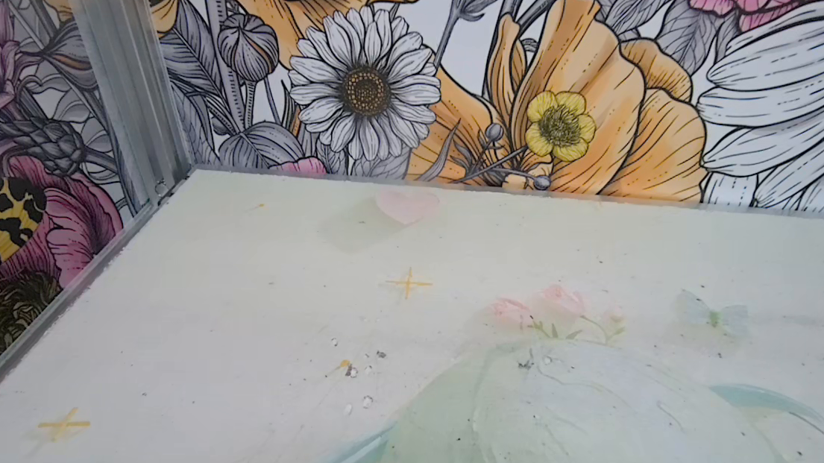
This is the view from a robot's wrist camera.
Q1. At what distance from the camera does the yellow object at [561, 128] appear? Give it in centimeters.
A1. 43.0 centimeters.

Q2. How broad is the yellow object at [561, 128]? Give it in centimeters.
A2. 5.6 centimeters.

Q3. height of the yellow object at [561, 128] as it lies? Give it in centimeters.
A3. 6.3 centimeters.

